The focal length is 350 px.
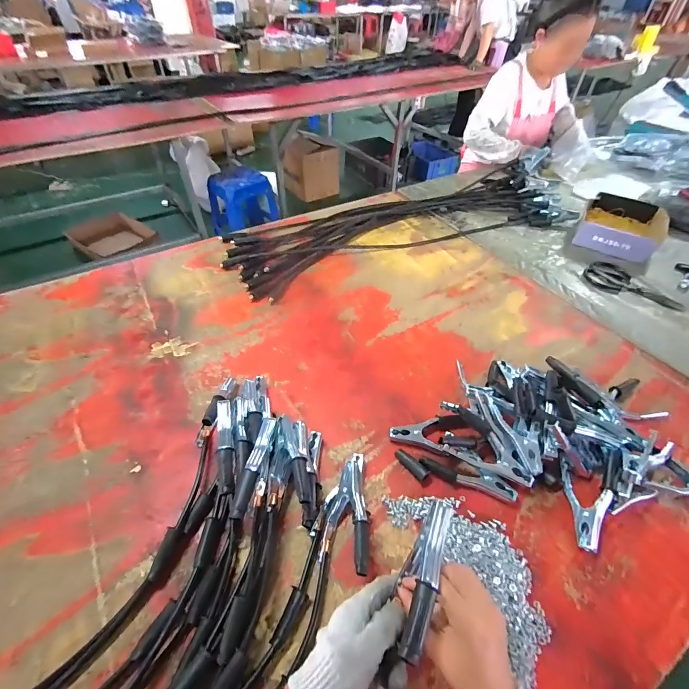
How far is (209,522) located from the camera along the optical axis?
49.7cm

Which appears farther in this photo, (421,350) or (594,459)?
(421,350)

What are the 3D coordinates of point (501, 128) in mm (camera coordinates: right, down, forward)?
(678, -930, 1506)

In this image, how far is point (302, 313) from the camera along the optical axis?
2.769 feet

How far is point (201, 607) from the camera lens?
1.436ft

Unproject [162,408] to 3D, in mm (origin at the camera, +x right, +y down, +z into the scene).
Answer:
(-346, 121, 664)

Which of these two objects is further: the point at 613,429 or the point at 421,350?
the point at 421,350

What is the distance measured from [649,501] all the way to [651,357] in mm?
359

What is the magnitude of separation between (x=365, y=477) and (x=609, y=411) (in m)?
0.434

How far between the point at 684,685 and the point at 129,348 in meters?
1.812

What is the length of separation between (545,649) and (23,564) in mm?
684

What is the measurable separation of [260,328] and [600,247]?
1.006 m

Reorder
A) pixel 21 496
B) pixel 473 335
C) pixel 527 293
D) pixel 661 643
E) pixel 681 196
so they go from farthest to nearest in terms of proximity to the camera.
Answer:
1. pixel 681 196
2. pixel 527 293
3. pixel 473 335
4. pixel 21 496
5. pixel 661 643

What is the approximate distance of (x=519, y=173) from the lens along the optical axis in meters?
1.214

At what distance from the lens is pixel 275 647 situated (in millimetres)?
413

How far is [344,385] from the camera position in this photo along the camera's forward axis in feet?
2.287

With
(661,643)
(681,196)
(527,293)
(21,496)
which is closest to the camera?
(661,643)

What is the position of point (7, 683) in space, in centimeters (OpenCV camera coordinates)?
(-38.4, 38.7, 39.8)

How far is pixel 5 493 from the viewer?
55.6 centimetres

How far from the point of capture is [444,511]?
391 millimetres

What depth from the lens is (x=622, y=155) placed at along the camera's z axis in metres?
1.580

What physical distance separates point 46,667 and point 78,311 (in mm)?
717

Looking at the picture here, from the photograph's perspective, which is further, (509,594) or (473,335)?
(473,335)
